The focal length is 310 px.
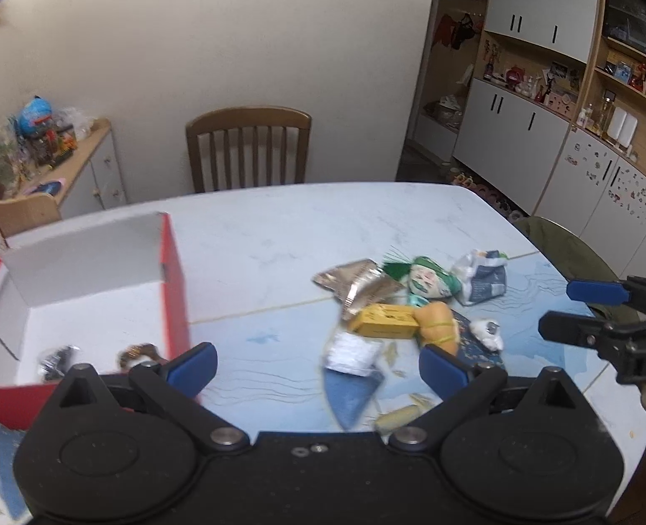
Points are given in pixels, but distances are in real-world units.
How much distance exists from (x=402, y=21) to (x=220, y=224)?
1178 millimetres

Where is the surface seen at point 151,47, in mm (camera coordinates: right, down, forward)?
(-585, -749, 763)

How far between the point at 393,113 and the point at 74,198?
1.291 m

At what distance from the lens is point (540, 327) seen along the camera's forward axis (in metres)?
0.158

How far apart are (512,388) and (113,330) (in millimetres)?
412

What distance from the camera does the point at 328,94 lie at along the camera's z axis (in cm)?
114.4

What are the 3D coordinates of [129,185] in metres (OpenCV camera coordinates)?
(-0.782, -0.320, 1.067)

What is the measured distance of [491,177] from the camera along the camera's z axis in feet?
7.358

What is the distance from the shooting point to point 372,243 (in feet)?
1.691

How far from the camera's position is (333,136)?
1286 mm

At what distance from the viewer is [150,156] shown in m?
1.035

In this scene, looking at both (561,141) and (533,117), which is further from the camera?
(533,117)

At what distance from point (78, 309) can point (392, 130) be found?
1406 mm

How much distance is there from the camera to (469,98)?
2217mm

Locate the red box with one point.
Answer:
(175, 289)

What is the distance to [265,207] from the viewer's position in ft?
1.838

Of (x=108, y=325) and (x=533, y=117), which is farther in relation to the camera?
(x=533, y=117)

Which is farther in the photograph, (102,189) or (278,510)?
(102,189)
